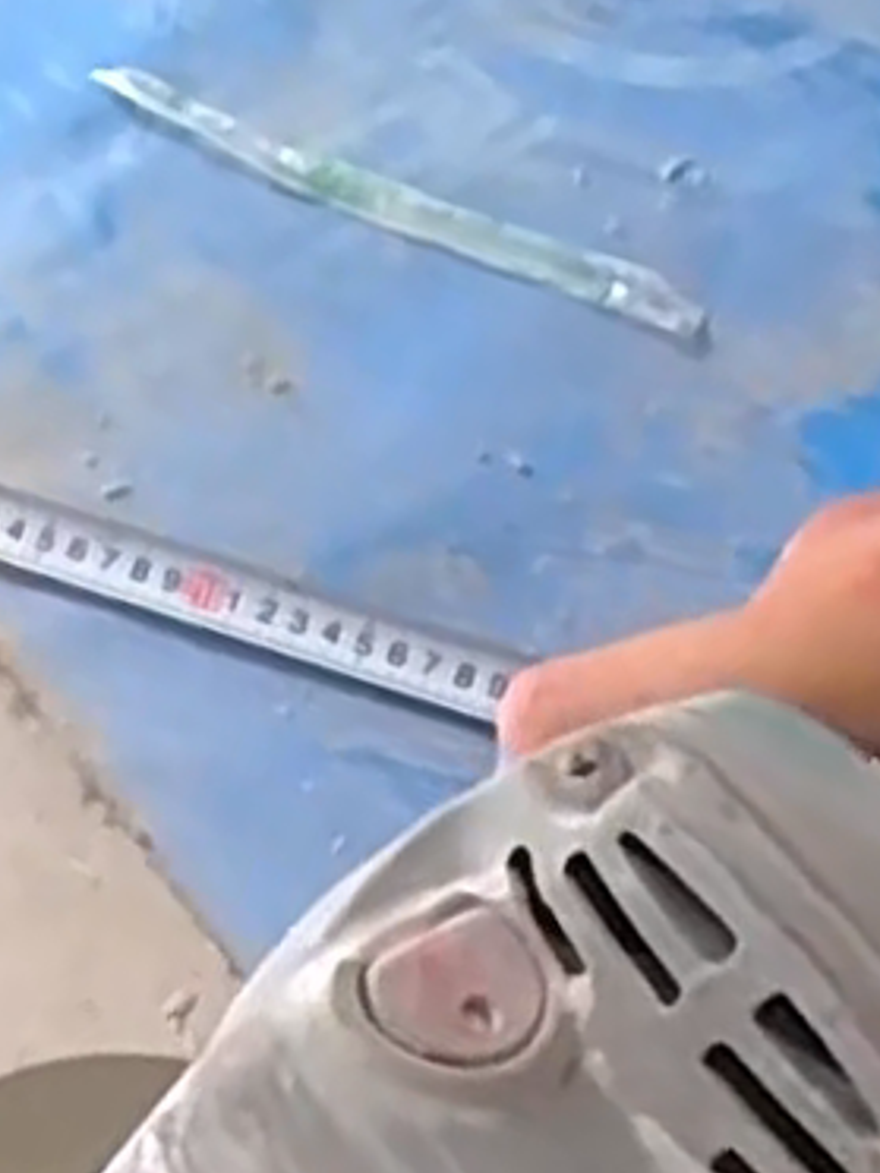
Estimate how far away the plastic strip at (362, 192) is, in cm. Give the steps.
Opposite edges: (94, 84), (706, 324)
Real size ≈ 22.2 cm
Apparent size = sqrt((706 - 94)^2 + (324 - 84)^2) = 657 px
Focal length ≈ 1970 px
Distance = focal length * real size / apparent size = 1970 * 22.2 / 657 = 66.6 cm
